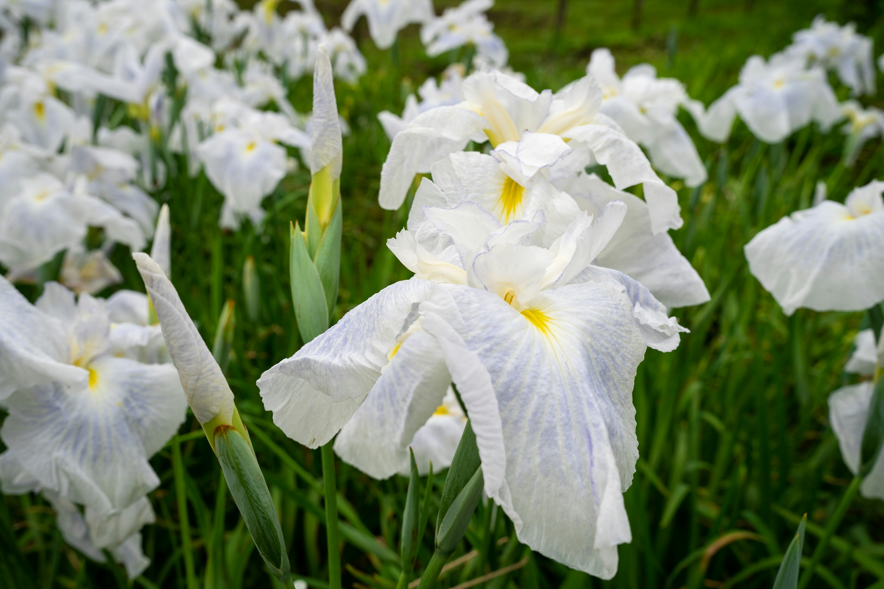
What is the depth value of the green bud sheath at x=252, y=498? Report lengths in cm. 28.0 cm
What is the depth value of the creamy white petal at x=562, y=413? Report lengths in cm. 24.9 cm
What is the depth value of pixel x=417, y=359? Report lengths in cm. 26.7 cm
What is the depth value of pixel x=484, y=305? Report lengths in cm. 26.2 cm
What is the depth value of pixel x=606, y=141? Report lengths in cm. 34.2 cm
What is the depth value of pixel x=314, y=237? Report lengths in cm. 33.2 cm
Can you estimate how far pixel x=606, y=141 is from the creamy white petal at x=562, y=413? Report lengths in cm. 14.4 cm
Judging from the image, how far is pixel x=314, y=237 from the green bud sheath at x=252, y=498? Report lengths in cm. 11.1 cm
